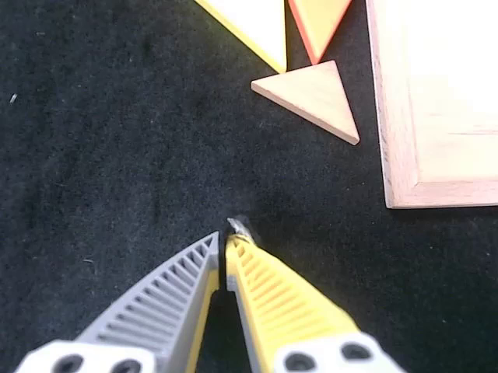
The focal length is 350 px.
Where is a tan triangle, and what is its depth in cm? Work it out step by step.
Pixel: (310, 91)
Edge pixels: (302, 117), (333, 60)
Apparent size = sqrt((333 - 302)^2 + (117 - 60)^2) = 65 px
Physical size: about 2.6 cm
Distance = focal length * physical size / apparent size = 350 * 2.6 / 65 = 14.0 cm
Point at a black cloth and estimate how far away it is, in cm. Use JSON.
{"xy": [138, 137], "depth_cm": 14.4}
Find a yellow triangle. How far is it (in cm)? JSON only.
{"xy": [257, 21], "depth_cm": 14.3}
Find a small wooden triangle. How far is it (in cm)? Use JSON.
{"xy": [317, 17], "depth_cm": 14.2}
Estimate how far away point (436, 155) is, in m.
0.136
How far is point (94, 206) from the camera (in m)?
0.140
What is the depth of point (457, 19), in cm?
14.5
